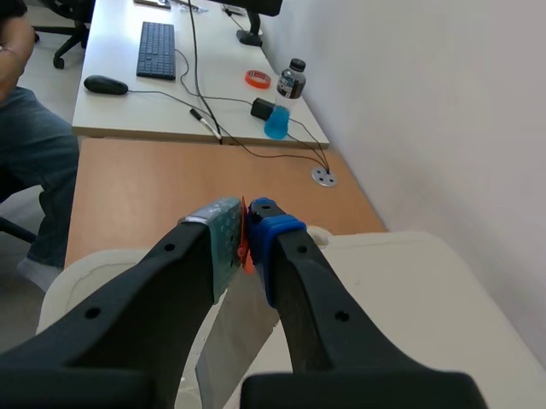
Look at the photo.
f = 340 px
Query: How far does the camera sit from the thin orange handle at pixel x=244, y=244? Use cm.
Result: 12.6 cm.
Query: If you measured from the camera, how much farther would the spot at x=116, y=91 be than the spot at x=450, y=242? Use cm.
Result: 20.3 cm.
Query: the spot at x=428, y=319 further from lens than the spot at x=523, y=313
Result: No.
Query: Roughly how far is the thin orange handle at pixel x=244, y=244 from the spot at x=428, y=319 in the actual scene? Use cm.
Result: 36.5 cm.
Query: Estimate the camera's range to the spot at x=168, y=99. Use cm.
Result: 93.7 cm.
